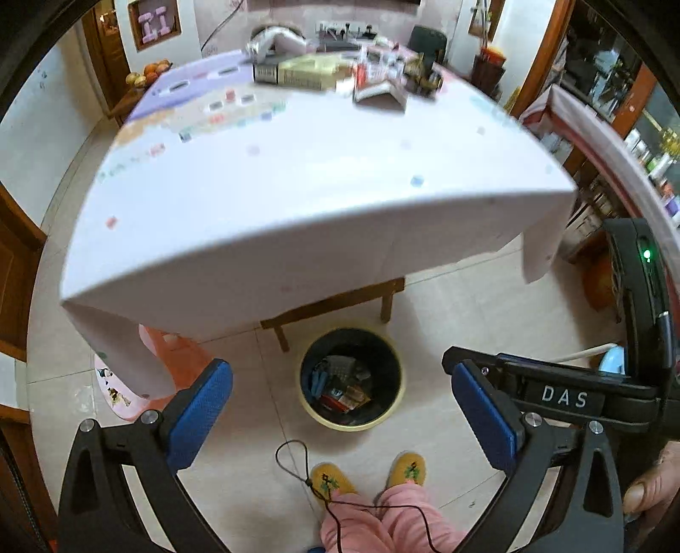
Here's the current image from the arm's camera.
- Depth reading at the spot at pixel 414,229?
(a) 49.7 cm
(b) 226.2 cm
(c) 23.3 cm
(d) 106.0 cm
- (c)
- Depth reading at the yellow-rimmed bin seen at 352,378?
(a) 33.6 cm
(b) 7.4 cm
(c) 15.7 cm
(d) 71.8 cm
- (d)
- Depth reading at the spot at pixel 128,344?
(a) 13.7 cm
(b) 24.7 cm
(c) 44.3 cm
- (b)
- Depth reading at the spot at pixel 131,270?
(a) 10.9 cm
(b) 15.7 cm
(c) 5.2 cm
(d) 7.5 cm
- (b)
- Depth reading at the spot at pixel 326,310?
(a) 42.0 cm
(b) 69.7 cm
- (b)
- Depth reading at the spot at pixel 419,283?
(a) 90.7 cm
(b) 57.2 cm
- (a)
